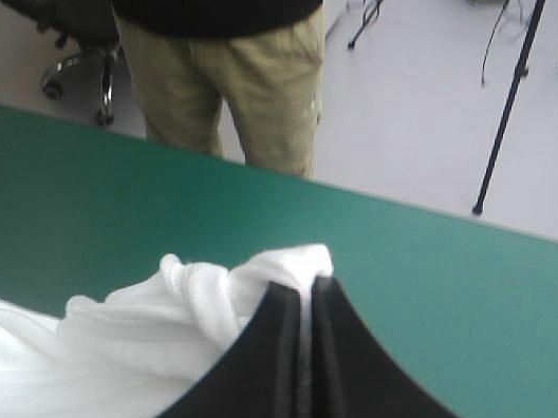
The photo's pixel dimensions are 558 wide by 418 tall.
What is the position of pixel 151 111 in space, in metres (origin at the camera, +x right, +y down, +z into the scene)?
(-0.244, -0.188, 1.004)

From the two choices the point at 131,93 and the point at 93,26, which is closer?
the point at 93,26

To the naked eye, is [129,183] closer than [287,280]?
No

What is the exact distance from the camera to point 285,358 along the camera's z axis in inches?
3.37

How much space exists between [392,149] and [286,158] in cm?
85.8

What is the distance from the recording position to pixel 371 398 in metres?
0.074

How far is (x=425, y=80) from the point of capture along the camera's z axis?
6.480 feet

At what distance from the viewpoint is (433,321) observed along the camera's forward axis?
0.598 metres

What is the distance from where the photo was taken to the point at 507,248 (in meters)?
0.656

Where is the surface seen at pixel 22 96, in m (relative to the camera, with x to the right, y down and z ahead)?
(-1.003, -0.443, 2.081)

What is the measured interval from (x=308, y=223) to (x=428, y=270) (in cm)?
16.0

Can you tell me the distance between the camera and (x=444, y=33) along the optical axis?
2148 mm

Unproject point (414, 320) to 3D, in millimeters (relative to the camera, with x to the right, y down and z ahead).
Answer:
(155, 126, 599)

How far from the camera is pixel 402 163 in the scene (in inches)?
68.25

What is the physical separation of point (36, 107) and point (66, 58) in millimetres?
222

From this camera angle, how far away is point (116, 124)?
1.963m

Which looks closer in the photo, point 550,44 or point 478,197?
point 478,197

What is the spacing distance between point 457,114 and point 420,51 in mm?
375

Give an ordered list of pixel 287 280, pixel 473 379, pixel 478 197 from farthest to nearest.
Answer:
pixel 478 197 → pixel 473 379 → pixel 287 280

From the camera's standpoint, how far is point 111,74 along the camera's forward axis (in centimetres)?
200.0

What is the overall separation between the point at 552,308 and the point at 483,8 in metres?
2.023

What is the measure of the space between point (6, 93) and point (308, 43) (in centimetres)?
170.3

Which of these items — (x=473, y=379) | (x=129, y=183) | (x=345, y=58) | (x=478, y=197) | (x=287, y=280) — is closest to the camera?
(x=287, y=280)
